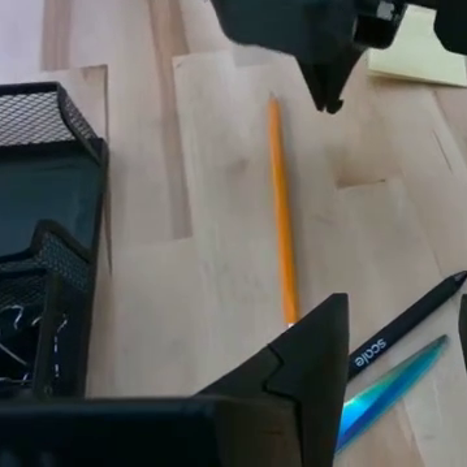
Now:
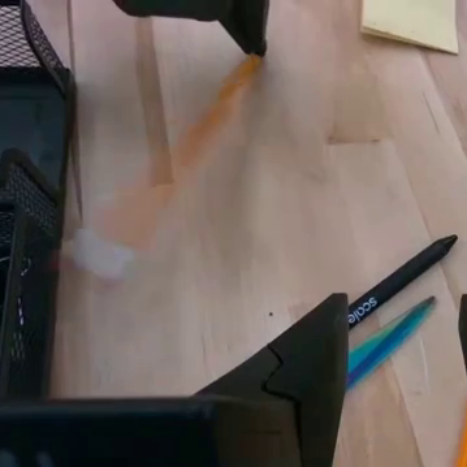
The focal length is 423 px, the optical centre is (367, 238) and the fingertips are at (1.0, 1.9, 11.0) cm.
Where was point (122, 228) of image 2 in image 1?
[147, 279]
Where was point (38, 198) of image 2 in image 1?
[71, 260]
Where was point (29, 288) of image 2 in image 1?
[62, 342]
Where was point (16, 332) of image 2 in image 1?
[46, 386]
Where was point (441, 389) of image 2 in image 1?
[455, 433]
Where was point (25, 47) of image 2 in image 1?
[60, 125]
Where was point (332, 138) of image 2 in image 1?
[341, 182]
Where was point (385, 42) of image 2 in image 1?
[393, 83]
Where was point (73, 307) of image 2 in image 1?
[102, 358]
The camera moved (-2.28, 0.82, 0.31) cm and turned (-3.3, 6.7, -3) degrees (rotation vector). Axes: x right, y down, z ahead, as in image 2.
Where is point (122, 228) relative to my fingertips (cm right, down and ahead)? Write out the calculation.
Same point in image 1: (147, 279)
Lens distortion: small
With the camera's turn undone = (147, 279) rotated by (3.3, -6.7, 3) degrees = (79, 243)
Shift in x = 79 - 122 = -43 px
Pixels from centre = 79 - 367 = -288 px
Depth = (focal length × move right - pixels from centre × move ahead) / shift = (423 × (-2.28) - (-288) × 0.31) / (-43) = (-964.44 - (-89.28)) / (-43) = -875.16 / (-43) = 20.4 cm
Right of the camera = (x - centre x) × depth / focal length = (122 - 367) × 20.4 / 423 = -11.8 cm
Down from the camera = (y - centre y) × depth / focal length = (228 - 238) × 20.4 / 423 = -0.5 cm
From the fingertips = (right, down, depth) - fingertips = (-11.8, -0.5, 20.4) - (1.0, 1.9, 11.0) = (-12.8, -2.4, 9.4) cm
Is that point where the fingertips would close? no
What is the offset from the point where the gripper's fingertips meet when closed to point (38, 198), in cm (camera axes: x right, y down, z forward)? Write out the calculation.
Same point in image 1: (71, 260)
Lens distortion: small
With the camera's turn undone = (71, 260) rotated by (3.3, -6.7, 3) degrees = (-10, 218)
Shift in x = -10 - 38 = -48 px
Pixels from centre = -10 - 367 = -377 px
Depth = (focal length × move right - pixels from centre × move ahead) / shift = (423 × (-2.28) - (-377) × 0.31) / (-48) = (-964.44 - (-116.87)) / (-48) = -847.57 / (-48) = 17.7 cm
Right of the camera ≈ -14.0 cm
Down from the camera ≈ -1.7 cm
From the fingertips = (right, down, depth) - fingertips = (-14.0, -1.7, 17.7) - (1.0, 1.9, 11.0) = (-15.0, -3.6, 6.7) cm
Is that point where the fingertips would close? no
